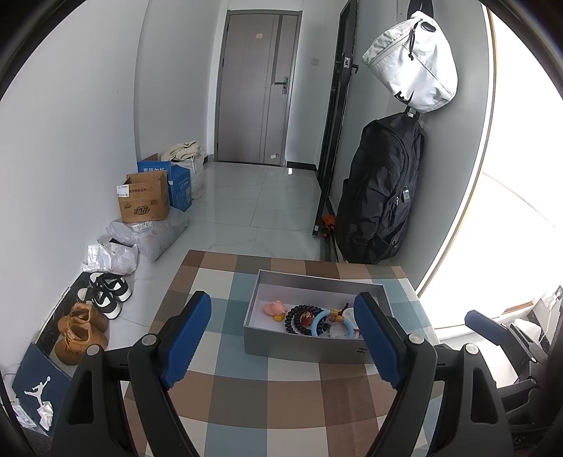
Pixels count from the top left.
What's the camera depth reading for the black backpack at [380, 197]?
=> 50.6 centimeters
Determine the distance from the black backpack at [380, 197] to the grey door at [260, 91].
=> 221.4 centimeters
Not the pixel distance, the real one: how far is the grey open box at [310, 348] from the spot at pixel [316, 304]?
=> 10.0 centimeters
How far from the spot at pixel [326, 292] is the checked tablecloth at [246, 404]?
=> 18.9 centimeters
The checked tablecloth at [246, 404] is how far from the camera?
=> 18.8 centimeters
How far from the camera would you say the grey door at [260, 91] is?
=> 201.4 centimeters
